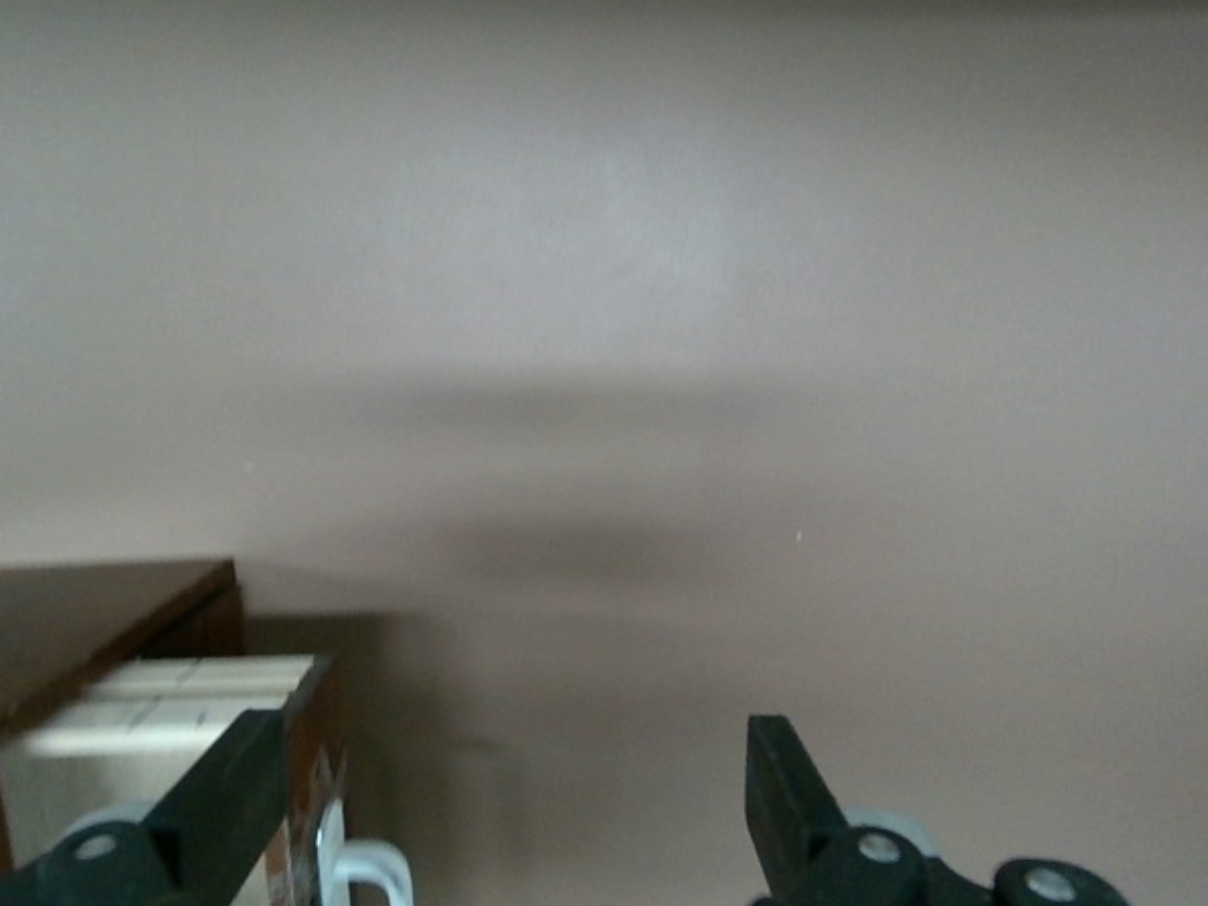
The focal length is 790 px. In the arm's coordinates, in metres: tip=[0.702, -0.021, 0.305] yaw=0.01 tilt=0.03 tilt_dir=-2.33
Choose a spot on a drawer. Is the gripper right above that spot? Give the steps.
Drawer: at (156, 720)
Where the gripper would land: (554, 428)
Offset right in the image ≈ -0.160 m
Offset up in the image ≈ -0.092 m
Image right, in the arm's axes = (cos(yaw), sin(yaw)) = (cos(0.01), sin(0.01)) = (1.000, 0.010)
Image up, in the arm's axes = (-sin(yaw), cos(yaw)) = (-0.010, 1.000)
Move = offset right * image right + offset up * image up = -0.160 * (1.000, 0.010) + (-0.092) * (-0.010, 1.000) = (-0.159, -0.094) m
New position = tip + move = (0.702, -0.021) + (-0.159, -0.094) = (0.543, -0.115) m
Length of the move = sqrt((-0.159)^2 + (-0.094)^2) = 0.185 m
Lined up (within 0.02 m)? 0.185 >= 0.02, so no
